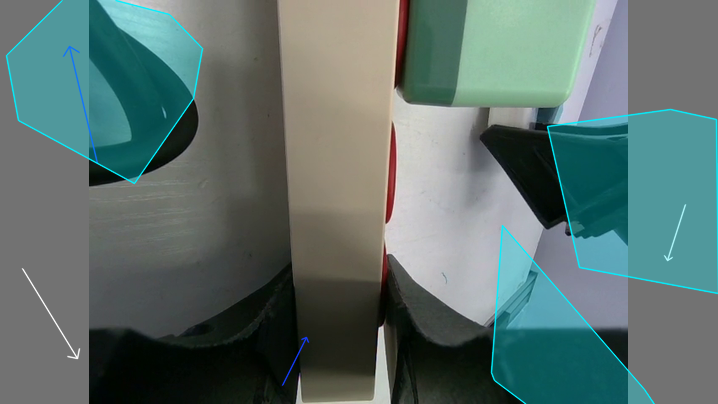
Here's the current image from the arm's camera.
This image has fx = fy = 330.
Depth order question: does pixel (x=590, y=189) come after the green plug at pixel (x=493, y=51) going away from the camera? Yes
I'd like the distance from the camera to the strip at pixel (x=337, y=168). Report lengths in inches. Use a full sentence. Measured from the camera, the strip at pixel (x=337, y=168) is 4 inches away.
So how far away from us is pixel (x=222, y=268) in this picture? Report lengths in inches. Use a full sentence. Pixel (x=222, y=268) sits 5 inches from the camera.
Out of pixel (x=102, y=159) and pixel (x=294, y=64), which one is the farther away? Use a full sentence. In terms of distance to the camera, between pixel (x=102, y=159) and pixel (x=294, y=64) the larger belongs to pixel (x=294, y=64).
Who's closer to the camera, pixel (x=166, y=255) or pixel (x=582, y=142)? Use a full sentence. In the comparison between pixel (x=166, y=255) and pixel (x=582, y=142), the closer to the camera is pixel (x=166, y=255).
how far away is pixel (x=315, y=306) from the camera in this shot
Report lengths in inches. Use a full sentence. The estimated depth of pixel (x=315, y=306) from the camera is 4 inches.
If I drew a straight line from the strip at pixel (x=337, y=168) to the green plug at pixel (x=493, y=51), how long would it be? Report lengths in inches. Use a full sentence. As the crow flies, the strip at pixel (x=337, y=168) to the green plug at pixel (x=493, y=51) is 2 inches.
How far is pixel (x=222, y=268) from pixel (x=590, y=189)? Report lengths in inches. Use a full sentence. The distance from pixel (x=222, y=268) to pixel (x=590, y=189) is 9 inches.
